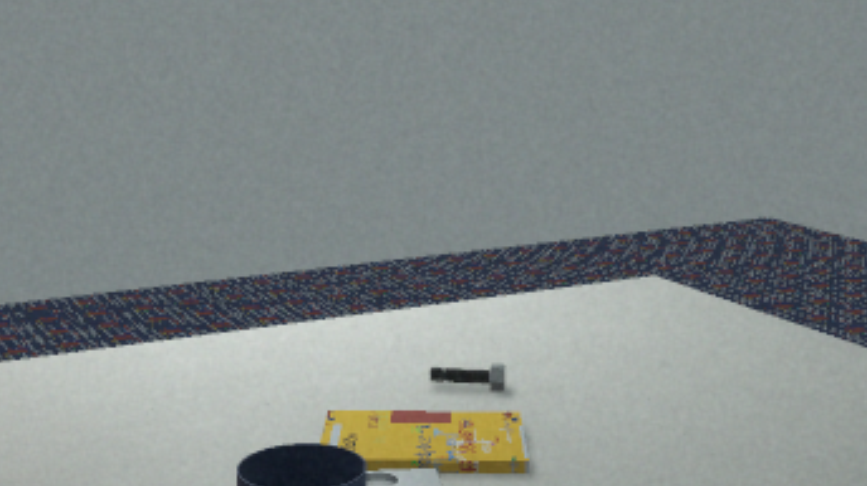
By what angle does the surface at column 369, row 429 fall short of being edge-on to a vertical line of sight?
90°.
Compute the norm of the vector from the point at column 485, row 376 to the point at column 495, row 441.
178 mm.
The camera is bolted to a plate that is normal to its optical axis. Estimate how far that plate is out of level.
78°.
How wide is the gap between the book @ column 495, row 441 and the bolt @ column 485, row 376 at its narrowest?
85 mm.
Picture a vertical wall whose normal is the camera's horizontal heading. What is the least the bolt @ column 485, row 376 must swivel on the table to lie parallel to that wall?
9°.
